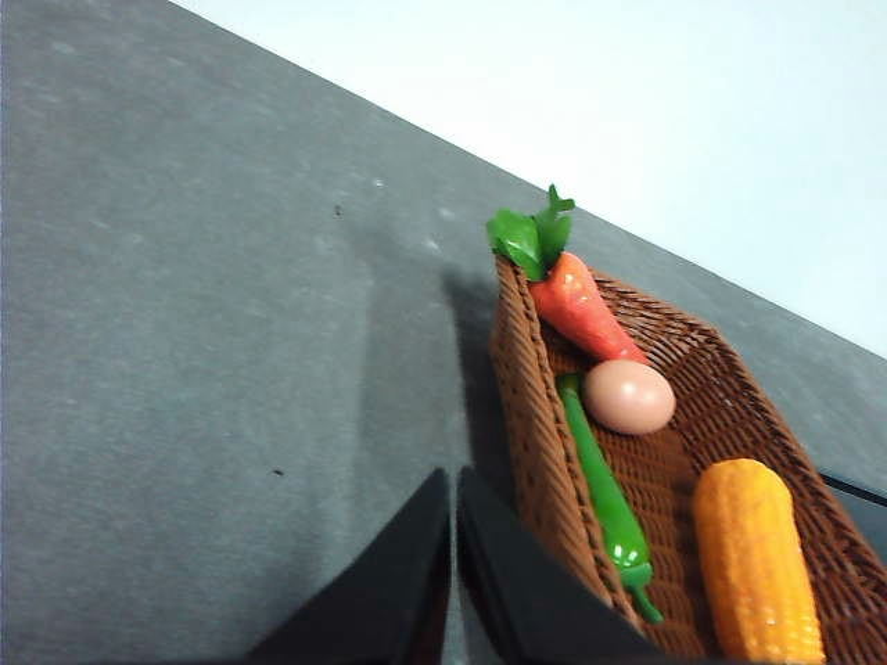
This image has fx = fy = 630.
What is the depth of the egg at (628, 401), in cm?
37.5
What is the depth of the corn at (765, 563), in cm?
27.6
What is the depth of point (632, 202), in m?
0.793
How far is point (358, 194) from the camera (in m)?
0.507
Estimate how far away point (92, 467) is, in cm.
22.7
